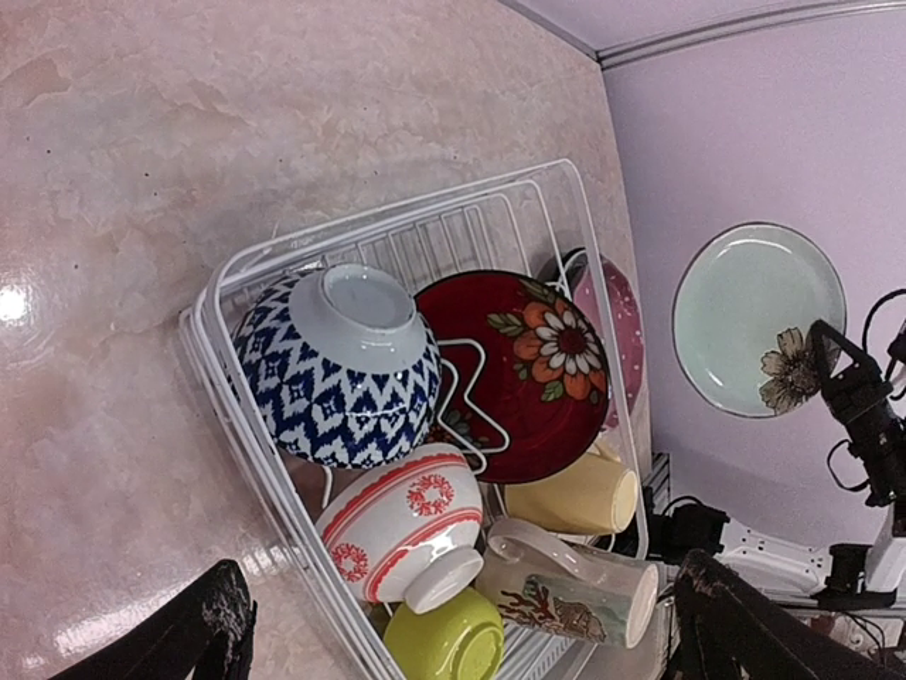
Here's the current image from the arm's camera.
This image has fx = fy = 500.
fingertips to the blue zigzag bowl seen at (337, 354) along approach axis: 0.121 m
fingertips to the yellow cup seen at (589, 496) along approach axis: 0.232 m
fingertips to the red floral plate seen at (542, 388) along approach axis: 0.213 m
fingertips to the rack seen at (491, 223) along approach axis: 0.415 m
